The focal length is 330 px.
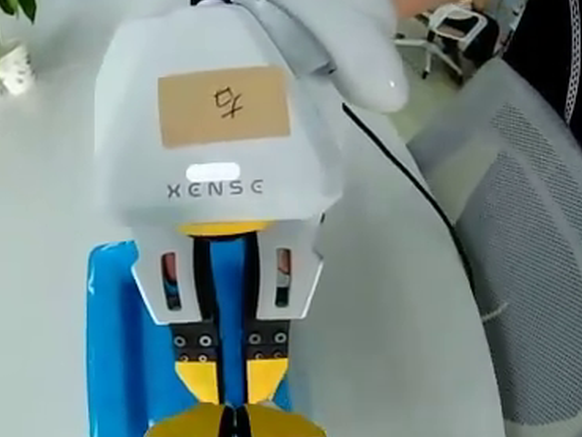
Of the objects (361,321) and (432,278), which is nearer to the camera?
(361,321)

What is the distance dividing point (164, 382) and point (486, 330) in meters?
0.310

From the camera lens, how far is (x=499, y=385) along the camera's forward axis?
0.260m

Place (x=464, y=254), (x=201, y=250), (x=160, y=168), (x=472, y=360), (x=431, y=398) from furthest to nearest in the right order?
1. (x=464, y=254)
2. (x=472, y=360)
3. (x=431, y=398)
4. (x=201, y=250)
5. (x=160, y=168)

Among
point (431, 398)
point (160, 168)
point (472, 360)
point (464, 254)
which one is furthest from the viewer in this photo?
point (464, 254)

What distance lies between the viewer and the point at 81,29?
0.491 metres

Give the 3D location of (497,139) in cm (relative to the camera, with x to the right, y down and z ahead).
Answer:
(23.3, -9.2, 31.4)

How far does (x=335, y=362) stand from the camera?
235 mm

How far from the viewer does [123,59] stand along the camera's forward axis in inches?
2.45

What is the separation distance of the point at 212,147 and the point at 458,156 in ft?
1.204

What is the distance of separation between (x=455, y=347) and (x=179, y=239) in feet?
0.824

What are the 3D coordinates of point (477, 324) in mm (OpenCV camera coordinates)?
(180, 92, 269)

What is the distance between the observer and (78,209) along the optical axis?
0.895 ft

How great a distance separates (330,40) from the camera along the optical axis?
62mm

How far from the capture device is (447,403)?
0.745 feet

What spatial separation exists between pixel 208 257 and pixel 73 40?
1.961 feet

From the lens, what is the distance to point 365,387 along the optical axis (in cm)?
22.7

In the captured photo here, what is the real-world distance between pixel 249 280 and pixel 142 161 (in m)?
0.098

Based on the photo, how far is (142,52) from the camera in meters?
0.061

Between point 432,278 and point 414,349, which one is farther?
point 432,278

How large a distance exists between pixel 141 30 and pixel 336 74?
46 mm

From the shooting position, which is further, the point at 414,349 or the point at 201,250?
the point at 414,349

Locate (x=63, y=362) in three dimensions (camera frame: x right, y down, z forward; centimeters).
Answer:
(-17.4, 11.0, 19.7)
